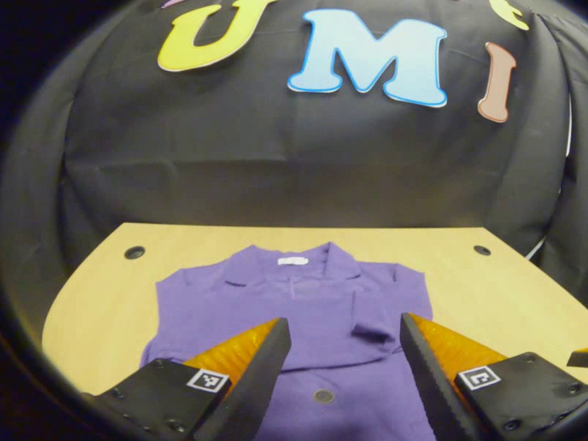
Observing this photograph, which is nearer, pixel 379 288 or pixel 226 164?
pixel 379 288

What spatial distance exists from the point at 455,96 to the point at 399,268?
50.1 centimetres

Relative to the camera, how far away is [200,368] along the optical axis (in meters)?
0.07

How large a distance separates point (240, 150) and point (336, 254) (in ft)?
1.16

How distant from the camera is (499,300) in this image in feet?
0.95

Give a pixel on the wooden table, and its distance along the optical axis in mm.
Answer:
(521, 297), 278 mm

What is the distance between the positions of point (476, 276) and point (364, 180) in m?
0.37

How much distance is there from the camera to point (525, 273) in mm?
347

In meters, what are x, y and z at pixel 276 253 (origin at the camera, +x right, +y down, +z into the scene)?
(-0.036, 0.075, 0.472)

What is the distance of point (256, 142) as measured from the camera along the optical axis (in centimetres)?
52.5

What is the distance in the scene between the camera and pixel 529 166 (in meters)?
0.39

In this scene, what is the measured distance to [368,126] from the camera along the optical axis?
18.94 inches

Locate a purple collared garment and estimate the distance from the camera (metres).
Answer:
(316, 304), 0.323 metres

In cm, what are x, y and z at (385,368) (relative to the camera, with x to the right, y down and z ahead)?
(9.6, 19.9, 20.8)

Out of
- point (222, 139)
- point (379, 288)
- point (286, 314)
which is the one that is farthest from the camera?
point (222, 139)

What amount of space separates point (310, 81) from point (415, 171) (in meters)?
0.36

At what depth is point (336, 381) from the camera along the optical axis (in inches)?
7.89

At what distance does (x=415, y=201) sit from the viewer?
0.57 metres

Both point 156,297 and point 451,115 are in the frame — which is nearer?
point 156,297
